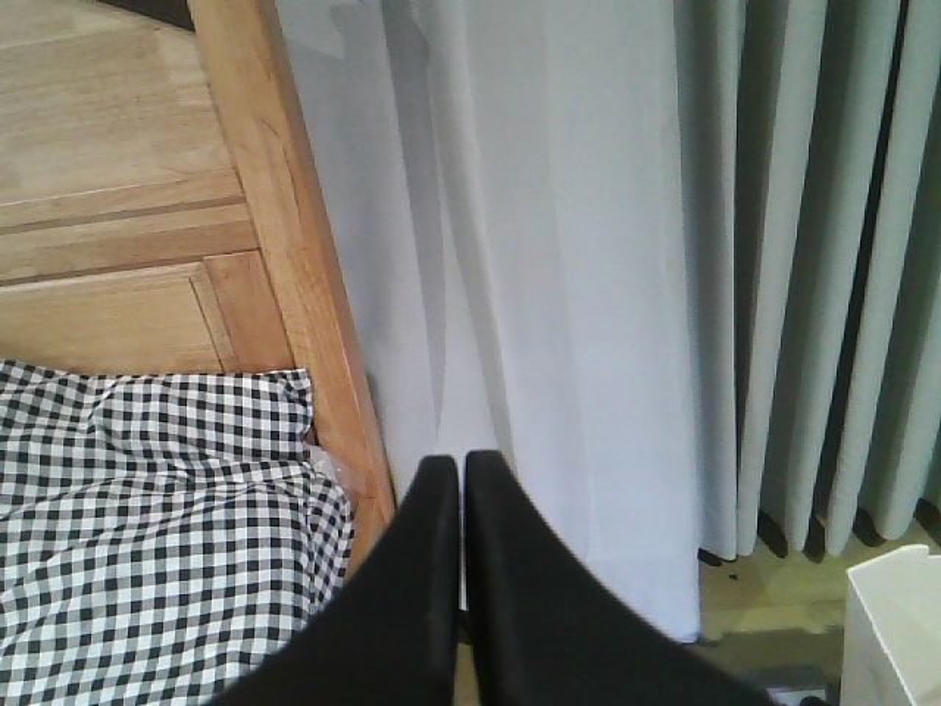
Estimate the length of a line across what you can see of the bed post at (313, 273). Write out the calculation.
Actual size ≈ 7.3 cm
Edges: (273, 284), (338, 267)
Size in pixels = √((338 − 273)² + (284 − 267)²) = 67 px
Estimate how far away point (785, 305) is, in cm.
101.4
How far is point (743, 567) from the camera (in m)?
1.249
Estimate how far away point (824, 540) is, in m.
1.222
